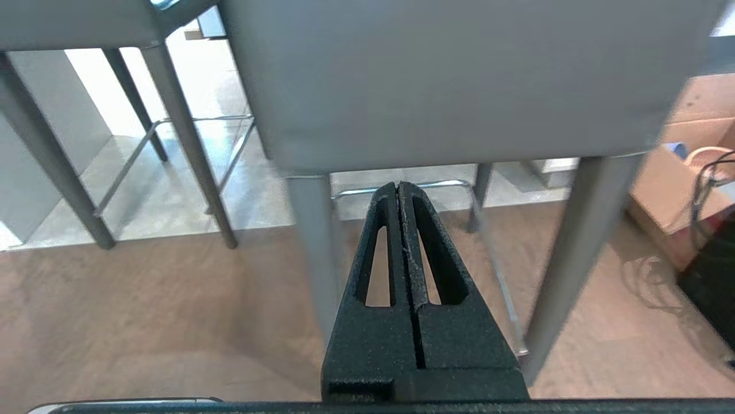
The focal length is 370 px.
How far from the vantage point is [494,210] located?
3.426 feet

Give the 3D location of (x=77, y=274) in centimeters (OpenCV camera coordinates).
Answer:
(-73.8, 16.6, 92.2)

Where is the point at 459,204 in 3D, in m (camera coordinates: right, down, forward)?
(0.262, -0.012, 1.068)

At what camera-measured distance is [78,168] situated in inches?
48.15

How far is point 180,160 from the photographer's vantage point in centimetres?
127.4

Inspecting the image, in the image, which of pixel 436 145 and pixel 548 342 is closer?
pixel 436 145

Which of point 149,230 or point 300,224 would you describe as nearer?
point 300,224

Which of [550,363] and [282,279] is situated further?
[282,279]

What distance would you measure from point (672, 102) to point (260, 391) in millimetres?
762

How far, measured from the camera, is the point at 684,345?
746mm

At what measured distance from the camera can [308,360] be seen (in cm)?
75.2

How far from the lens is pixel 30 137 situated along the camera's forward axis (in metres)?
0.749

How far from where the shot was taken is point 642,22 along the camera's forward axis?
27.5 centimetres

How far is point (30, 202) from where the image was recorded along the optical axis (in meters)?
1.028

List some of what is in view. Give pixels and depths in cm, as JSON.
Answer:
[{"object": "cardboard box", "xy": [672, 190], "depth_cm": 81.2}]

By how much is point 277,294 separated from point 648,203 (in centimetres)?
88.7

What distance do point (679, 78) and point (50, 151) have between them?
106.0cm

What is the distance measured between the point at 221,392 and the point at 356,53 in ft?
2.308
